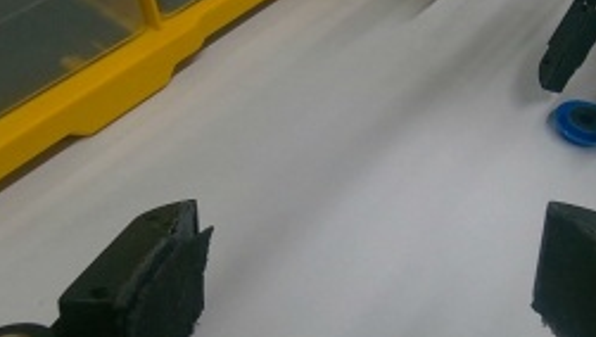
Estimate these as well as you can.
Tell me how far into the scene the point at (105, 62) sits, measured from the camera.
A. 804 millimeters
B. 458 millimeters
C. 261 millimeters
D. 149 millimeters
C
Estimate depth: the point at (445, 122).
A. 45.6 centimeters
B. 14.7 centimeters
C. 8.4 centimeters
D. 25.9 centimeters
D
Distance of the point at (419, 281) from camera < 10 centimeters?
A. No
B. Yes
A
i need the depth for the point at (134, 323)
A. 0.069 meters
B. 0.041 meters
A
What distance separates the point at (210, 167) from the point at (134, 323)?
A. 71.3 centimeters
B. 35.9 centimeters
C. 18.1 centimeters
C
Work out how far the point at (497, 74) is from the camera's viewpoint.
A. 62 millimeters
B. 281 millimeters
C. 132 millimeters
B
